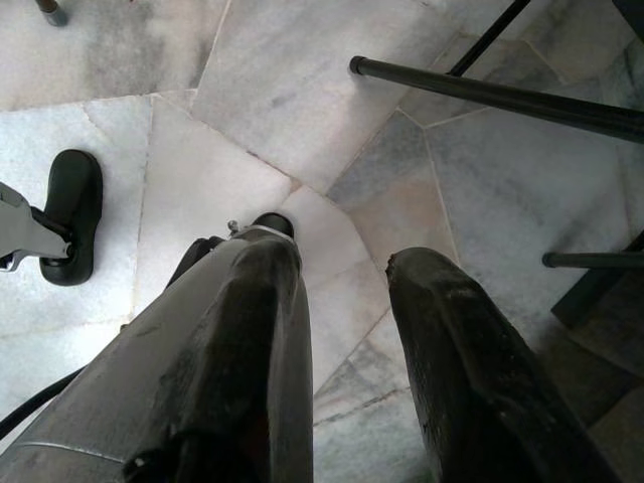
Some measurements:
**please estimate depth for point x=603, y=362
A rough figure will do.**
roughly 52 cm

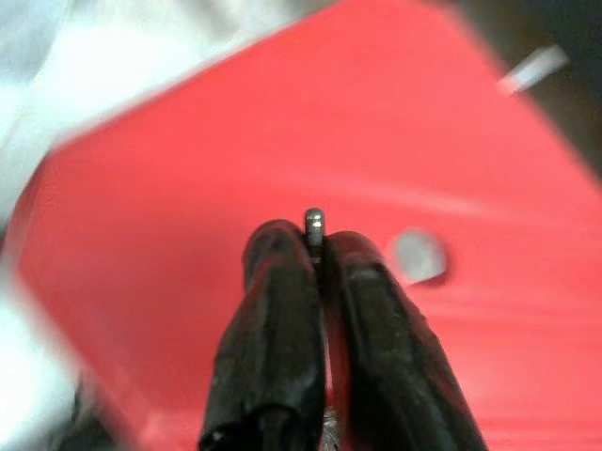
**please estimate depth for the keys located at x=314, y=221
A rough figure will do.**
roughly 9 cm

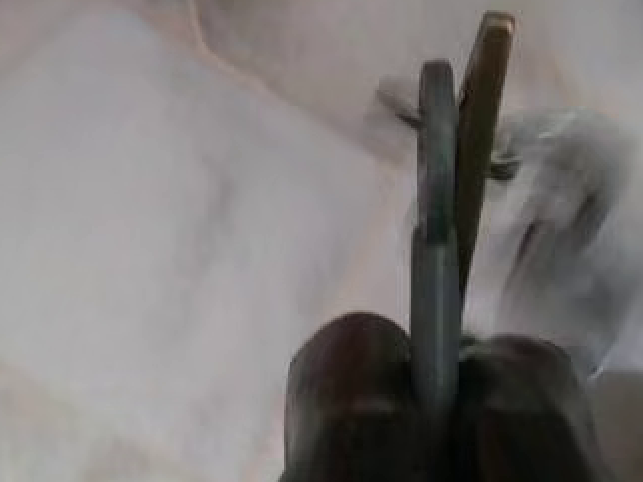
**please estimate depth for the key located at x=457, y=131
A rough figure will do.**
roughly 9 cm

